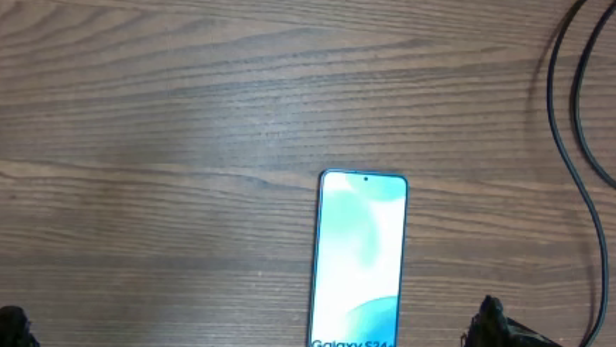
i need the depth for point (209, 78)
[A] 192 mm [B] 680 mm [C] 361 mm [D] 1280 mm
[C]
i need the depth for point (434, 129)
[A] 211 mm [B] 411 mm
[B]
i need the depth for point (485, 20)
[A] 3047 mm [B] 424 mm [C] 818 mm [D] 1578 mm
[B]
